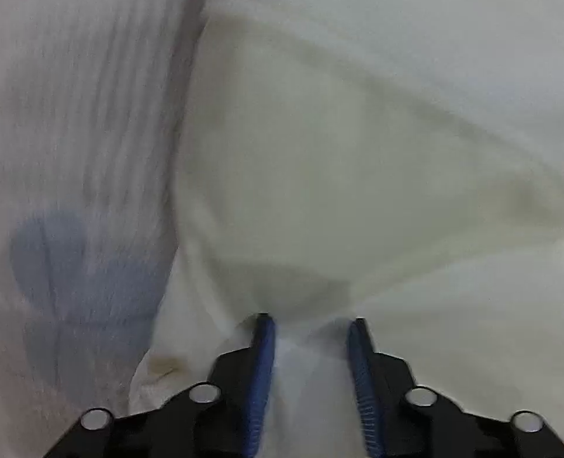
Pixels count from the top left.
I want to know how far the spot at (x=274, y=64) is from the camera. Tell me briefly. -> 11.8 cm or so.
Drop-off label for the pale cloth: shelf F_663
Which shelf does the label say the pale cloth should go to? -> Shelf F_663
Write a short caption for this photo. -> Gripper over pale, rumpled fabric
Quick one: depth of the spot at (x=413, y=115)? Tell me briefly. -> Around 12.0 cm.
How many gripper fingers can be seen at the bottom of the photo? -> There are two gripper fingers.
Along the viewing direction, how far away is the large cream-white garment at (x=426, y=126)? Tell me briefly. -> Somewhere near 12.0 cm.
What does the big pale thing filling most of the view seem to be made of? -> Soft cloth
